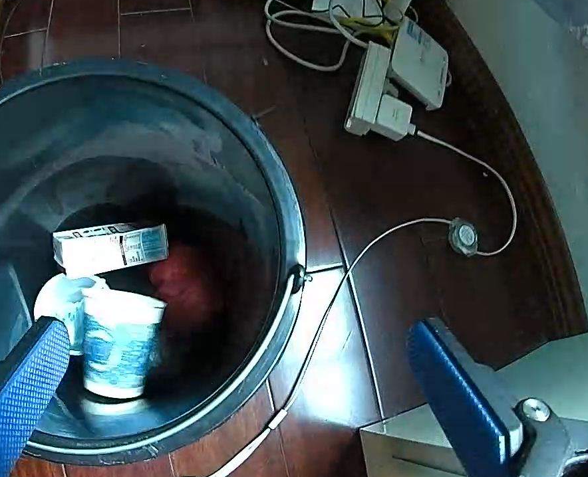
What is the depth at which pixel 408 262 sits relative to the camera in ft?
1.671

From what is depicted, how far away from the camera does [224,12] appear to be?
574 mm

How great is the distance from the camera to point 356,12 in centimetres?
59.7

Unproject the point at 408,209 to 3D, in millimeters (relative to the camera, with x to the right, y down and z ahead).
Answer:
(154, -36, 533)

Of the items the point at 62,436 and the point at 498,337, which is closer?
the point at 62,436

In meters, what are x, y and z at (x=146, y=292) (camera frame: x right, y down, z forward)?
(-0.145, 0.056, 0.386)

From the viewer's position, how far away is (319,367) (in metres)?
0.444

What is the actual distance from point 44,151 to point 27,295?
0.461 ft

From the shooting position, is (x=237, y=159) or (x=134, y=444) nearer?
(x=134, y=444)

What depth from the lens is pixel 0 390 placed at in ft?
0.215

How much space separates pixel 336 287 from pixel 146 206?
23.3 cm

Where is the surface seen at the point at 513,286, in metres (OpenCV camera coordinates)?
(0.324, 0.074, 0.536)

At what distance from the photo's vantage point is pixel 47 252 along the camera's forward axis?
347 mm

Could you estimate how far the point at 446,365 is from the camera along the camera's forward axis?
0.090m

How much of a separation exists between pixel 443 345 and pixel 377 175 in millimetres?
462

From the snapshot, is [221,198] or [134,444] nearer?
[134,444]

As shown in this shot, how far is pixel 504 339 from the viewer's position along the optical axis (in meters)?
0.510

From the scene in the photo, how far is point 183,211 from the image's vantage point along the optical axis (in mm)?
373

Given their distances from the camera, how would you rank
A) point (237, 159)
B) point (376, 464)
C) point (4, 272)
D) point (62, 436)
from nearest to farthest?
point (62, 436), point (237, 159), point (4, 272), point (376, 464)

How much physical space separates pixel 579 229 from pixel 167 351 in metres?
0.558

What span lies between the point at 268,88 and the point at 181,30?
16.8 cm

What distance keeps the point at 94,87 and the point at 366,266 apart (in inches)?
14.40

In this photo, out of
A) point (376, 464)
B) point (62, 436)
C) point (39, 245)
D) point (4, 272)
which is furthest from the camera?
point (376, 464)
